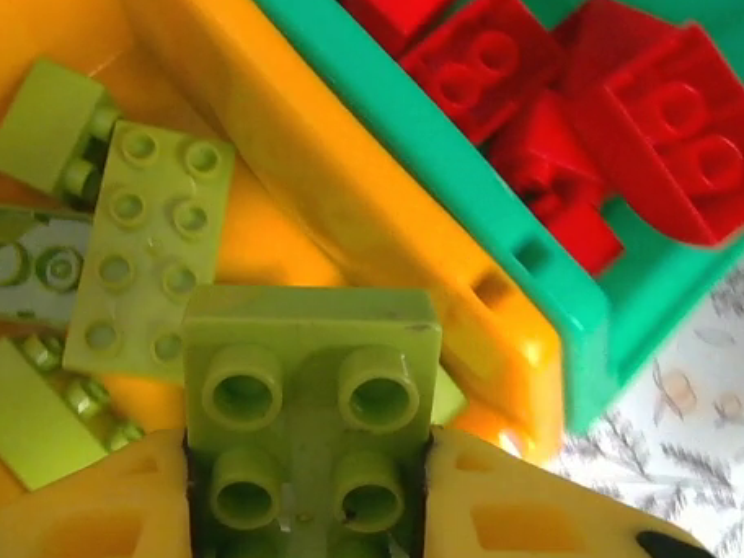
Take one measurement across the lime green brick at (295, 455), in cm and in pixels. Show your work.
Real size: about 3.1 cm
Edge pixels: (188, 455), (426, 455)
Size in pixels = 426 - 188 = 238 px
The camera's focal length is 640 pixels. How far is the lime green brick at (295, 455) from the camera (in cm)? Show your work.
Depth = focal length * real size / size in pixels = 640 * 3.1 / 238 = 8.3 cm
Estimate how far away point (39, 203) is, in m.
0.18
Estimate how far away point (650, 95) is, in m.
0.15
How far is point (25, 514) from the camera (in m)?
0.07
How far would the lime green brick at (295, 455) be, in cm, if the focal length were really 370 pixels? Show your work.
Depth = focal length * real size / size in pixels = 370 * 3.1 / 238 = 4.8 cm
